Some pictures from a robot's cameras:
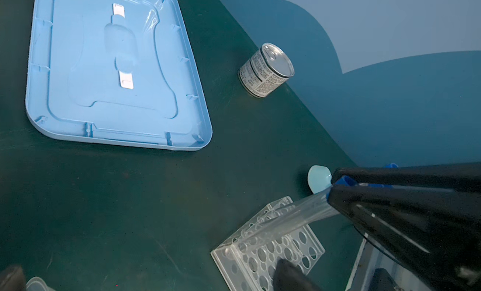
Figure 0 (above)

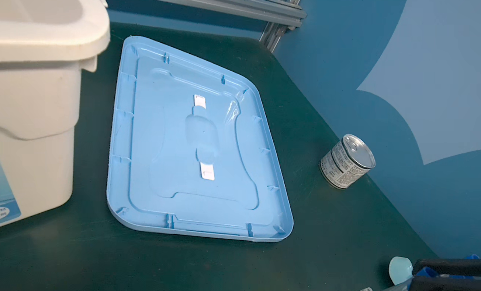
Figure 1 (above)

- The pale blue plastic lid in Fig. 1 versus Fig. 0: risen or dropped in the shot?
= dropped
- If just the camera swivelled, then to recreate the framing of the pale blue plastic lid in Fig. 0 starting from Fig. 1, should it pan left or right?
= right
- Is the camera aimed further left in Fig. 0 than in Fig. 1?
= no
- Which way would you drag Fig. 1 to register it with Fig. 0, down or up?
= up
